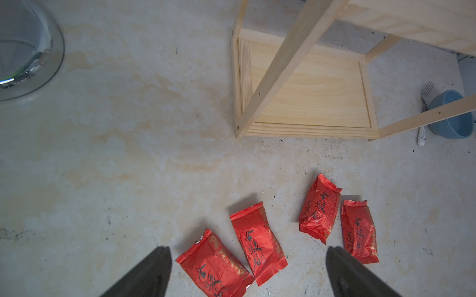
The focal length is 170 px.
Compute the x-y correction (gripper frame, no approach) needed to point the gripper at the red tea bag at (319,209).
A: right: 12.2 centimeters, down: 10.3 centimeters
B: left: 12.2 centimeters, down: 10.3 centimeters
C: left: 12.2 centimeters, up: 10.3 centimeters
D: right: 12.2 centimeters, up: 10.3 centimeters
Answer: A: right: 12.2 centimeters, down: 10.3 centimeters
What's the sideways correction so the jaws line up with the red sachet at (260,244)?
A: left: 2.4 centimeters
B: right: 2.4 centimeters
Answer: B: right: 2.4 centimeters
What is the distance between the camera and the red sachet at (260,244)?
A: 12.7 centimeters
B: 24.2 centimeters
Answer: B: 24.2 centimeters
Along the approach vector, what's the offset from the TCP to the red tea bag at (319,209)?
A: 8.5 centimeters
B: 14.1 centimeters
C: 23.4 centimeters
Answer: B: 14.1 centimeters
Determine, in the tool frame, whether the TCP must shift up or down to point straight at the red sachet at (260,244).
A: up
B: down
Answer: B: down
